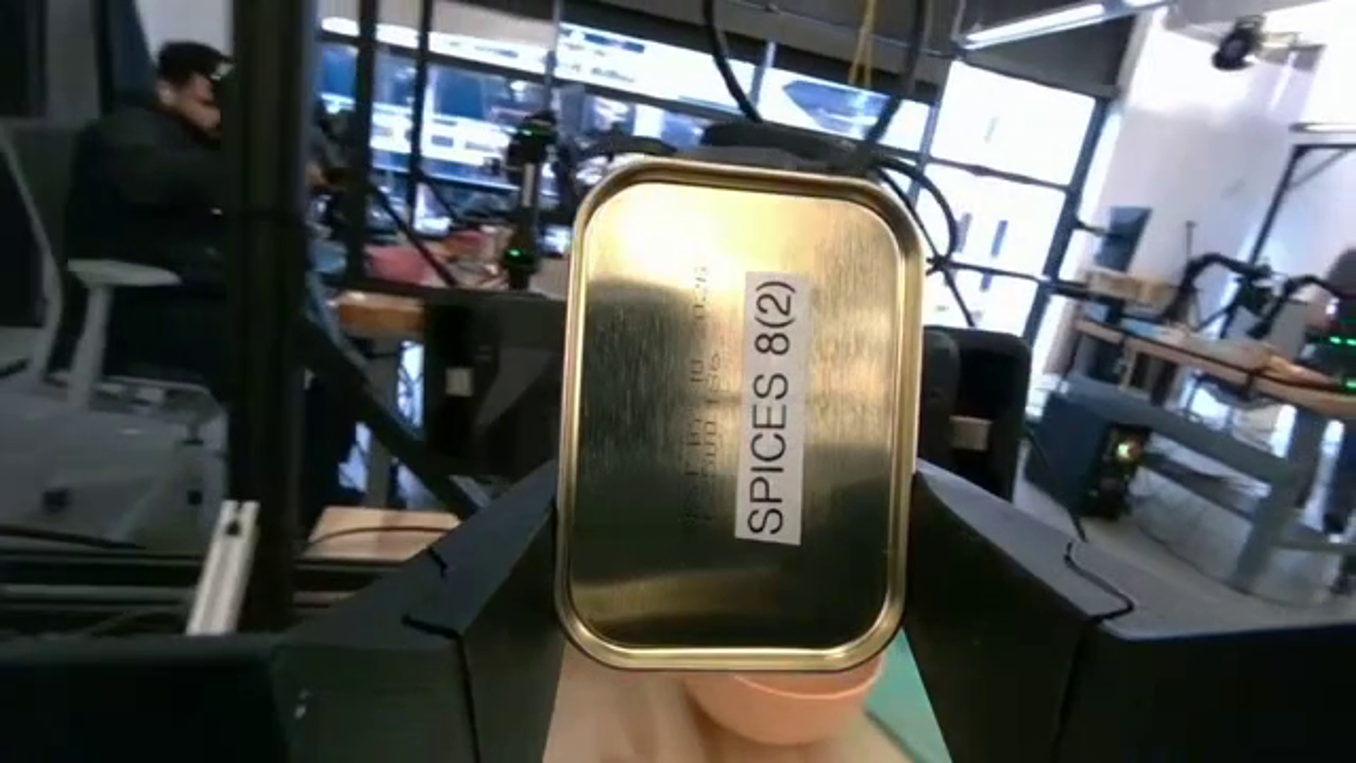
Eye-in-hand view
(1) What's the spice tin at column 740, row 414's width (cm)? Digits only.
Solution: 4.6
(2) So how far away from us is the spice tin at column 740, row 414 in this picture (cm)? Digits only.
Solution: 8.9
(3) Need the spice tin at column 740, row 414's length. I need it in cm. Digits only.
Solution: 6.5
